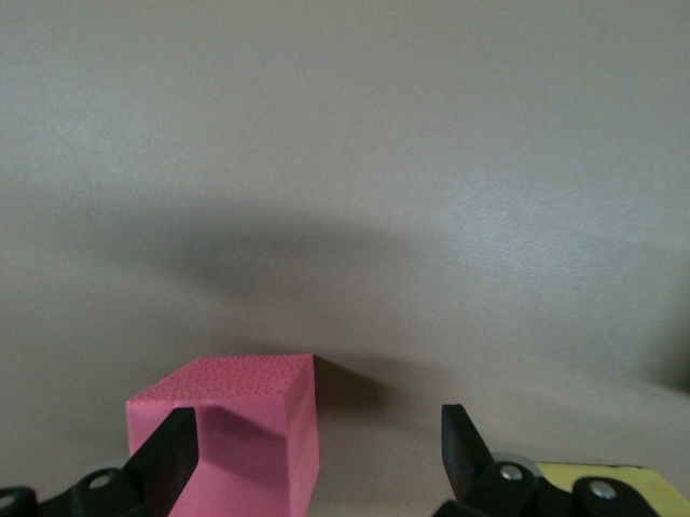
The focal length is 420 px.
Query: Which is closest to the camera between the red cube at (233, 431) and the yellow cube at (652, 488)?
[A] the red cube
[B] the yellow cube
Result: A
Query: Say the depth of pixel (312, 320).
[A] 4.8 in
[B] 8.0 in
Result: B
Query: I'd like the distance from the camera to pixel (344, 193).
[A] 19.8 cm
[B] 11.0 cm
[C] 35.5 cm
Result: A
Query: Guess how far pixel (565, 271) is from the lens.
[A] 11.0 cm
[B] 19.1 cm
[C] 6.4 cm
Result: B
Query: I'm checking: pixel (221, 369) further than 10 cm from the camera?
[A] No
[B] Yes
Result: B
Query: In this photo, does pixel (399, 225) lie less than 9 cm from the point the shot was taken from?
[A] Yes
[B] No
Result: B
